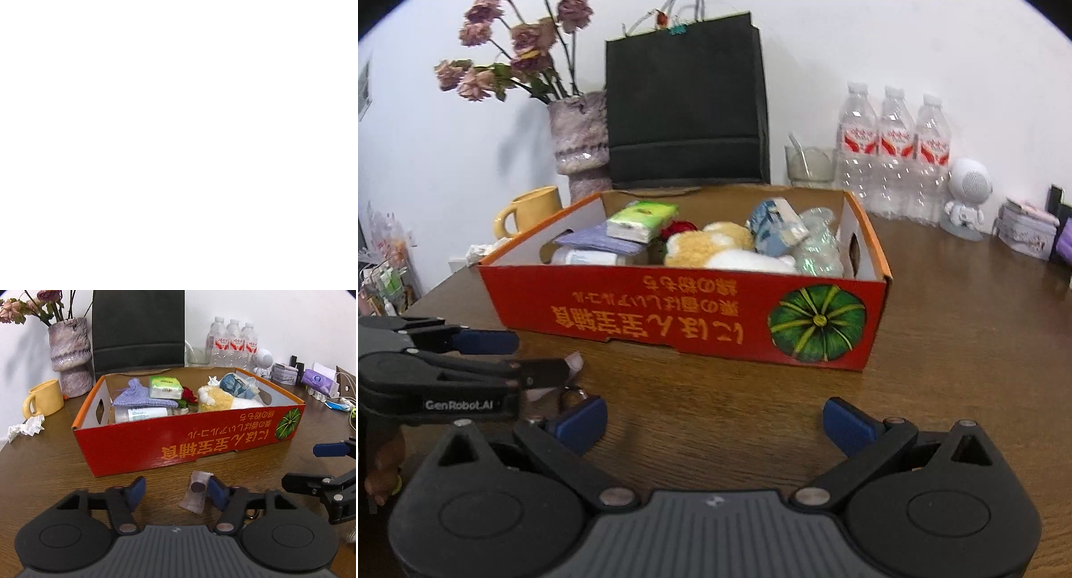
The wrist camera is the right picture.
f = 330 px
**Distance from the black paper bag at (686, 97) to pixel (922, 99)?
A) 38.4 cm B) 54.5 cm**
A)

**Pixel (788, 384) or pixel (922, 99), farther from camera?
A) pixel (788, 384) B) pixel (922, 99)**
B)

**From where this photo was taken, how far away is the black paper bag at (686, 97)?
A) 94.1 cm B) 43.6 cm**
B)

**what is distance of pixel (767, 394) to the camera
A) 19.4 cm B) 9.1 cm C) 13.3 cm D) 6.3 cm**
A)

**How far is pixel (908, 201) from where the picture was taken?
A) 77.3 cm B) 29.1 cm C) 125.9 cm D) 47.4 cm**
D)

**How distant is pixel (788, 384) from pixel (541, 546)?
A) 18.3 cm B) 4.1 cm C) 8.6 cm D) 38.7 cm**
A)

